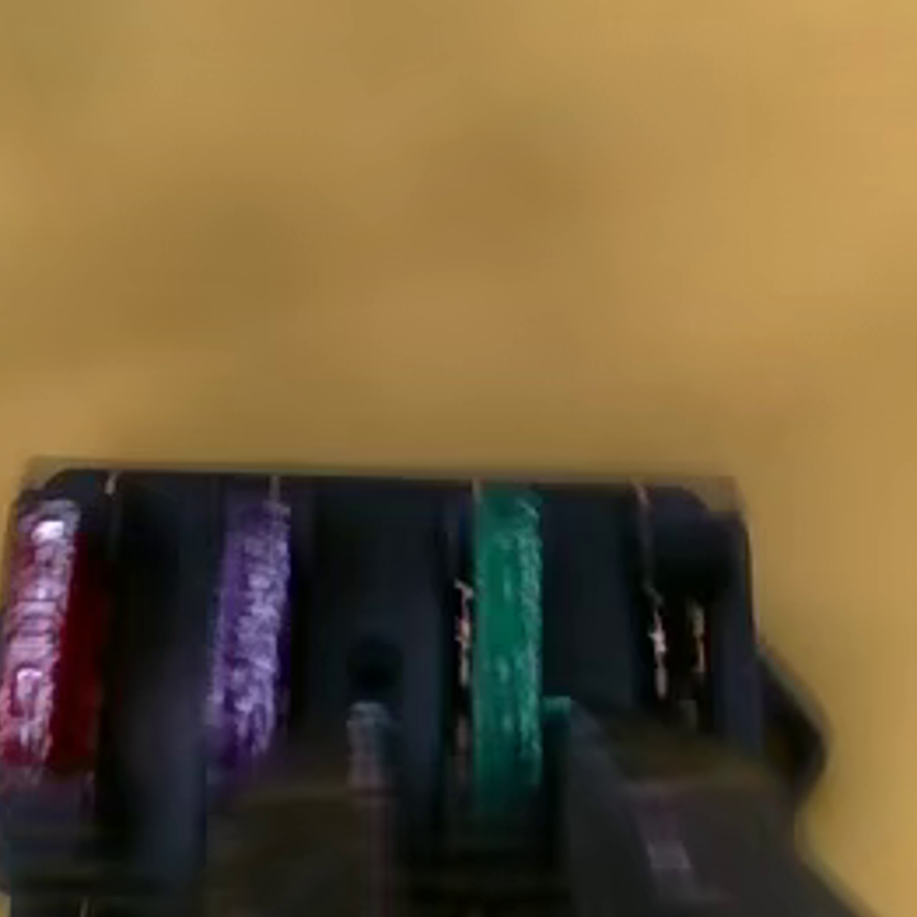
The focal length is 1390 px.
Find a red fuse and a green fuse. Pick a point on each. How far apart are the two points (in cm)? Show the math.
Red fuse: pixel (54, 607), depth ≈ 11.1 cm
Green fuse: pixel (505, 512), depth ≈ 11.4 cm
Gap across the image ≈ 3.8 cm
Depth gap = 11.4 − 11.1 = 0.3 cm
Straight-line distance = √(gap across the image² + depth gap²) = √(3.8² + 0.3²) = 3.8 cm
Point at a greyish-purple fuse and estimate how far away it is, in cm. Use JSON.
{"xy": [257, 523], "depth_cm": 11.5}
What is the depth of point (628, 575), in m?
0.117
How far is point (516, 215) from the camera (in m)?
0.147
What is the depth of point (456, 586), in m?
0.115
